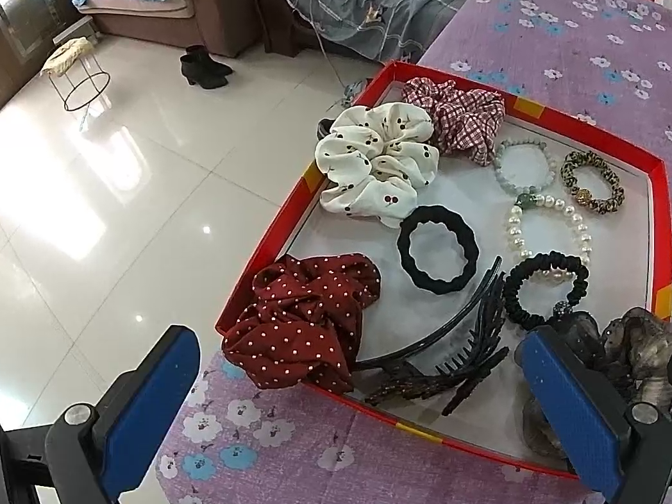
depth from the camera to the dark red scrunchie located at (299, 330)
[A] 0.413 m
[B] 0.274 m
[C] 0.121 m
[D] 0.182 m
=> D
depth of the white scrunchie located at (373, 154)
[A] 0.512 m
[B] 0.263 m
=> B
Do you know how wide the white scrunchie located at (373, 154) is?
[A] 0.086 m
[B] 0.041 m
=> A
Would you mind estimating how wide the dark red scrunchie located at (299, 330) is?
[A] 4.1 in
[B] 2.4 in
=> B
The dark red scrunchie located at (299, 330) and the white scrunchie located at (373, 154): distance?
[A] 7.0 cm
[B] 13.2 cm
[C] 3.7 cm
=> B
